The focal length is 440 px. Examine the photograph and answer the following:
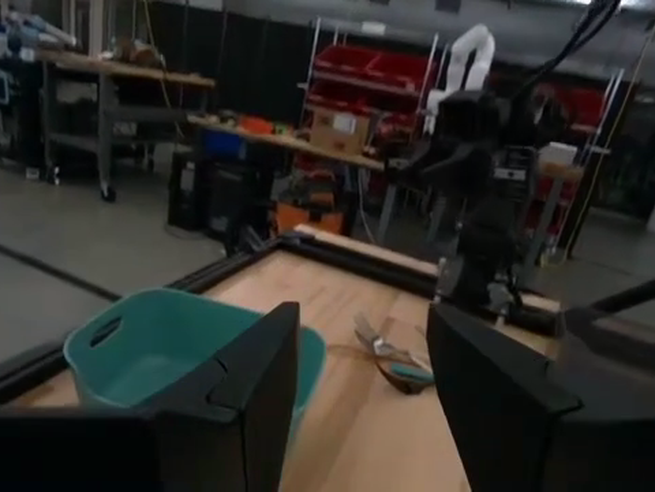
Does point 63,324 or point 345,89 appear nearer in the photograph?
point 63,324

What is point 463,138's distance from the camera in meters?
0.50

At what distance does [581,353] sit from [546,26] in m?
5.13

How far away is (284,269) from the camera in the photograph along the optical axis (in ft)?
2.53

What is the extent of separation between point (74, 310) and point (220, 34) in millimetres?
3598

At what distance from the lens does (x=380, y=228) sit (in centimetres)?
338.2

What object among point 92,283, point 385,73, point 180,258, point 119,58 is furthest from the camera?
point 385,73

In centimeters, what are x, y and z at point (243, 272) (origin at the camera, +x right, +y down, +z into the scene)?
(-13.8, 4.4, 72.7)

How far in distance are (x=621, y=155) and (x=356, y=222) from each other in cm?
319.9

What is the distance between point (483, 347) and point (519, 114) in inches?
19.77

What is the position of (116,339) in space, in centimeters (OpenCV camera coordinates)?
(-19.9, 8.8, 41.5)

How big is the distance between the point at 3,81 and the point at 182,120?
4.473 ft

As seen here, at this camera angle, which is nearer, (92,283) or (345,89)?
(92,283)

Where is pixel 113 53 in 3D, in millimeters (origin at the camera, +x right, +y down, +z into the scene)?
(-1841, -1653, 3799)

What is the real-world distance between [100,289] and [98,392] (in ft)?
7.03

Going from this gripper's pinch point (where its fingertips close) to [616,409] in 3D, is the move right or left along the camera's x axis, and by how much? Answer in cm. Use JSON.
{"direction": "right", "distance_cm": 2.8}

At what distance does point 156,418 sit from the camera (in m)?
0.04

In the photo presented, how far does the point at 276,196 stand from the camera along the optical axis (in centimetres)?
334.7

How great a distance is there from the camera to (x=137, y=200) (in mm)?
3729

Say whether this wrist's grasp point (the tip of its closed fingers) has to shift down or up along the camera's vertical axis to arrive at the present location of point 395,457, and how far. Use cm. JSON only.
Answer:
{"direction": "down", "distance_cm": 17.7}

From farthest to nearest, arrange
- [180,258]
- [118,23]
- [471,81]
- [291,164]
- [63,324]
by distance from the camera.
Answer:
[118,23] → [291,164] → [180,258] → [471,81] → [63,324]

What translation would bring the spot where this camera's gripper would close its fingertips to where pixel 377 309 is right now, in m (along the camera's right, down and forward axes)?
(0.068, 0.079, 0.584)

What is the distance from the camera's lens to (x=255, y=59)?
15.082ft

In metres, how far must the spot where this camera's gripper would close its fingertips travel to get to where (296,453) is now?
0.33

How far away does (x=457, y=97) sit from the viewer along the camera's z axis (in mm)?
489

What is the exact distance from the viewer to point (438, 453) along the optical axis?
0.42m

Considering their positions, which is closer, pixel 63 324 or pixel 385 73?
pixel 63 324
